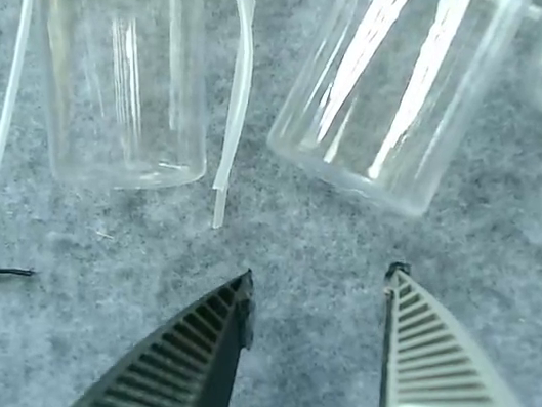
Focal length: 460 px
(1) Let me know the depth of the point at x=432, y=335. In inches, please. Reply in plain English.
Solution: In camera coordinates, the point at x=432, y=335 has a depth of 3.9in.
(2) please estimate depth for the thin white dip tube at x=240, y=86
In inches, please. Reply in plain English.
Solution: From the lens, the thin white dip tube at x=240, y=86 is about 5.4in away.
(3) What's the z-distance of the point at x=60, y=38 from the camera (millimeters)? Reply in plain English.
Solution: The z-distance from the camera to the point at x=60, y=38 is 152mm.
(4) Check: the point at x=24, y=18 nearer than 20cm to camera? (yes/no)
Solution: yes
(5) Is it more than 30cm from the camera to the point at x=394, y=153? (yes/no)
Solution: no
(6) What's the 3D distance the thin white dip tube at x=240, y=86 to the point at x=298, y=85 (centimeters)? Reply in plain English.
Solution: The thin white dip tube at x=240, y=86 and the point at x=298, y=85 are 1.7cm apart.
